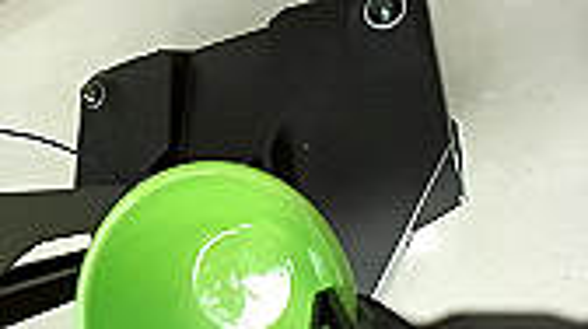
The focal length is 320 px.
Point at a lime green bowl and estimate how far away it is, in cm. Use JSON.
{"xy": [215, 253], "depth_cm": 17.9}
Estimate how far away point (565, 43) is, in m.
0.59
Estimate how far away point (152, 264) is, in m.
0.17
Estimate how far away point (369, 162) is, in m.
0.41
